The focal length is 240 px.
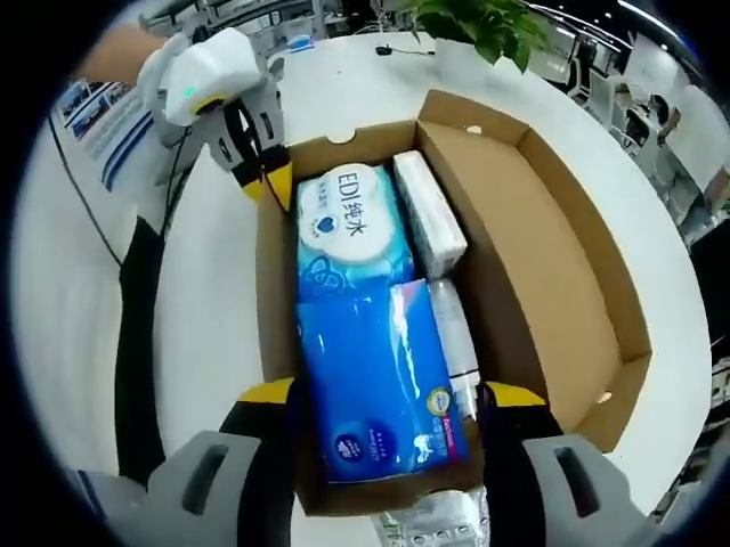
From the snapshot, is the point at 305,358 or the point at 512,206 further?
the point at 512,206

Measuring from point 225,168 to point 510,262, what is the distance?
0.24m

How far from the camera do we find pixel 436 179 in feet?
0.64

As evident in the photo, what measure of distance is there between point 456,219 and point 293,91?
58.5 centimetres

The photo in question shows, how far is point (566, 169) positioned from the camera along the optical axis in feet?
0.62

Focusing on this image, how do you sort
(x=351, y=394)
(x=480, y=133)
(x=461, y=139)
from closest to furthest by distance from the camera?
(x=351, y=394), (x=461, y=139), (x=480, y=133)

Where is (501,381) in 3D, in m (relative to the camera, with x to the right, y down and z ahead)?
(0.086, 0.076, 0.150)

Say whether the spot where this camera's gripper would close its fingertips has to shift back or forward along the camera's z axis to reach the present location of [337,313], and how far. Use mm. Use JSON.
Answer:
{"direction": "forward", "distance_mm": 28}

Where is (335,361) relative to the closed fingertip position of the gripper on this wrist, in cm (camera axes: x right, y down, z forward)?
(-4.1, -0.3, 1.4)

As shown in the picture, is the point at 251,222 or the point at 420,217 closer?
the point at 420,217

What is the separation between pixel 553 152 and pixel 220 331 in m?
0.43

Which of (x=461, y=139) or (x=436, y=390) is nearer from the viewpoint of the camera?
(x=436, y=390)

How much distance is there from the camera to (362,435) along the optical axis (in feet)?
0.40

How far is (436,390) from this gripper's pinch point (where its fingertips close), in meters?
0.03

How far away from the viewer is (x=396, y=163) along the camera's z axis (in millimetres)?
206

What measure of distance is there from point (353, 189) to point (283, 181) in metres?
0.07

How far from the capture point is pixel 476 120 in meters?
0.21

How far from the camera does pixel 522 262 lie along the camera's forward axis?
5.53 inches

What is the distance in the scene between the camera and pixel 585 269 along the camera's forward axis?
0.575 ft

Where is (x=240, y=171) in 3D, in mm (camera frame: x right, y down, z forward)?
(-127, -95, 170)

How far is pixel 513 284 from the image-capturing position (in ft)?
0.42

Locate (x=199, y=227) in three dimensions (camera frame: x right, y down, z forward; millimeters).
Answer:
(-276, -77, 275)

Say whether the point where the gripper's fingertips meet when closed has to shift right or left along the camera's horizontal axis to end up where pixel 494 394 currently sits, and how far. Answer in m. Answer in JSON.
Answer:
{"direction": "right", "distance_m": 0.036}

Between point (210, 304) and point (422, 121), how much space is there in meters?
0.31

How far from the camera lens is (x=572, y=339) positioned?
12.7 cm

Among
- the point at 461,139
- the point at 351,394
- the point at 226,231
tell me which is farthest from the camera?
the point at 226,231

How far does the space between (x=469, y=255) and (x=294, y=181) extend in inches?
7.14
